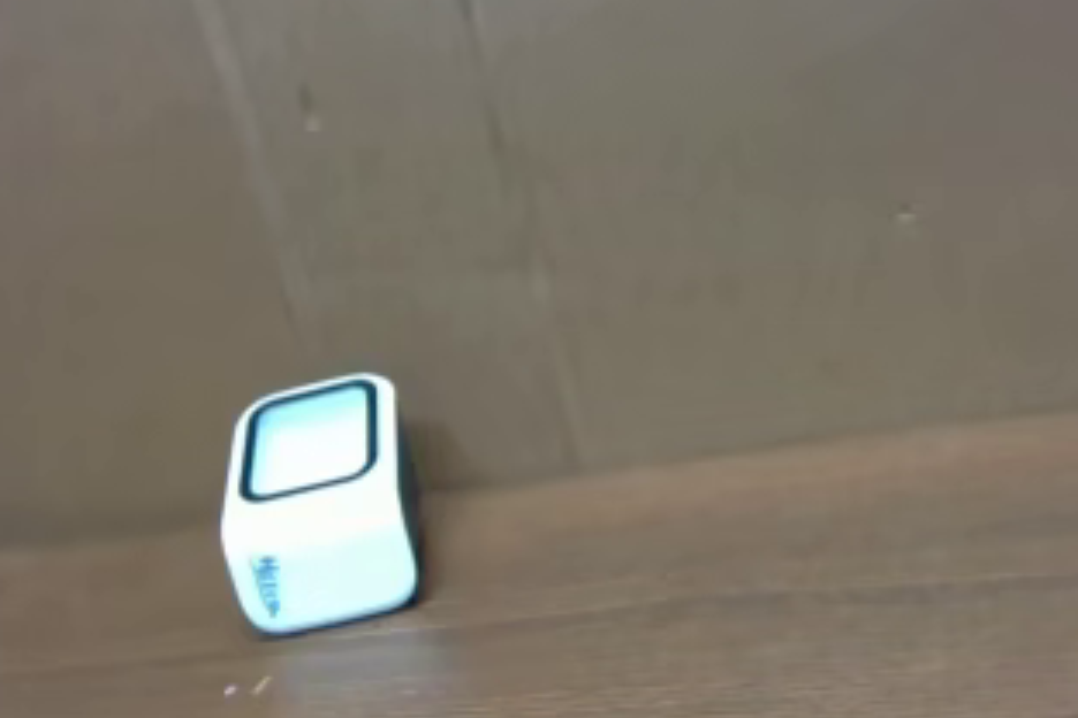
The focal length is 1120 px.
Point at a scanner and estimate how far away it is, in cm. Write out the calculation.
Pixel: (319, 502)
Edges: (221, 523), (404, 490)
Apparent span = √((404 − 221)² + (523 − 490)²) = 186 px
Physical span ≈ 9.1 cm
Distance from the camera = focal length × physical span / apparent span = 1120 × 9.1 / 186 = 54.8 cm
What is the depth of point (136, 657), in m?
0.574
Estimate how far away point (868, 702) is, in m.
0.402
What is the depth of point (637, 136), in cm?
56.2
